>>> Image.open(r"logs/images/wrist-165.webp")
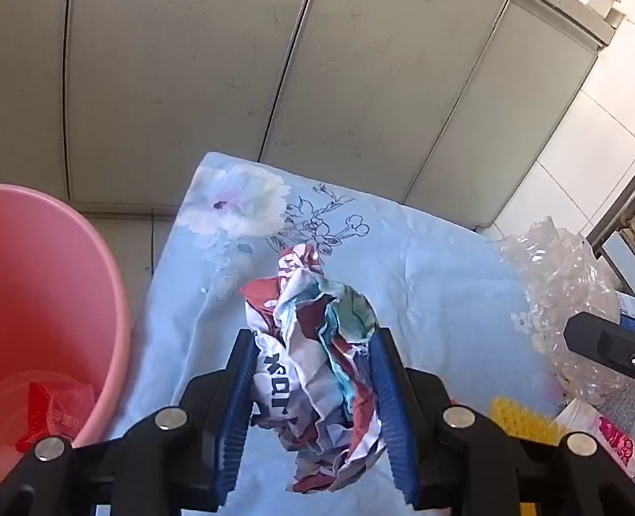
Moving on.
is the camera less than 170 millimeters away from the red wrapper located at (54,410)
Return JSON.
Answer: {"result": false}
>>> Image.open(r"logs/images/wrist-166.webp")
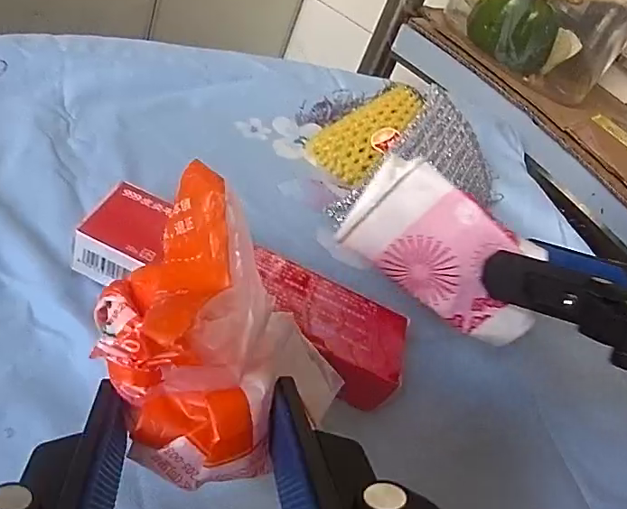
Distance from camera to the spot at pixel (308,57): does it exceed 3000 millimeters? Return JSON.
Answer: {"result": false}
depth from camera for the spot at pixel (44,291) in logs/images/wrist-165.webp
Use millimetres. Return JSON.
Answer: {"result_mm": 281}
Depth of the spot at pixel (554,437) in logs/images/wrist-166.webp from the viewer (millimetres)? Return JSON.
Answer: {"result_mm": 253}
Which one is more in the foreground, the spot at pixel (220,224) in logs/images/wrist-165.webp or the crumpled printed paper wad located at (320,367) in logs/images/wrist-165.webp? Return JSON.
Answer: {"result": "crumpled printed paper wad located at (320,367) in logs/images/wrist-165.webp"}
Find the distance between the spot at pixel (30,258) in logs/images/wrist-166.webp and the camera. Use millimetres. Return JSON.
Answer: {"result_mm": 204}
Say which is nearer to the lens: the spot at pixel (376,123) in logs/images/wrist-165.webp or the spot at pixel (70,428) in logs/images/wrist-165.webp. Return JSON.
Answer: {"result": "spot at pixel (70,428) in logs/images/wrist-165.webp"}
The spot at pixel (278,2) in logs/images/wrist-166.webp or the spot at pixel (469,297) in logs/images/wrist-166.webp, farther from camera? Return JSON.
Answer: {"result": "spot at pixel (278,2) in logs/images/wrist-166.webp"}
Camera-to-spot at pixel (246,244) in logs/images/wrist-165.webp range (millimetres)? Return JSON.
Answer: {"result_mm": 267}
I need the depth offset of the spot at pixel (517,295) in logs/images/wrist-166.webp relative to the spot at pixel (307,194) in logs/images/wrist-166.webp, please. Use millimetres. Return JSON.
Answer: {"result_mm": -110}
